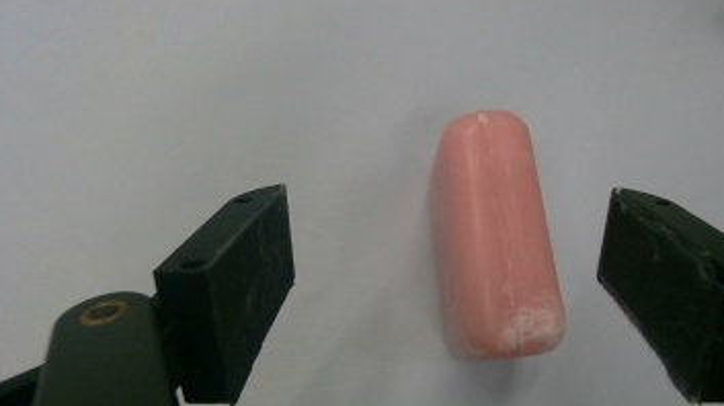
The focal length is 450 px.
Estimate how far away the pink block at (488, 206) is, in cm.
13.6
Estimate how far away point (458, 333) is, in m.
0.14
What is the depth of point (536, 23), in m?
0.22
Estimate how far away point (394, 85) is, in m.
0.20
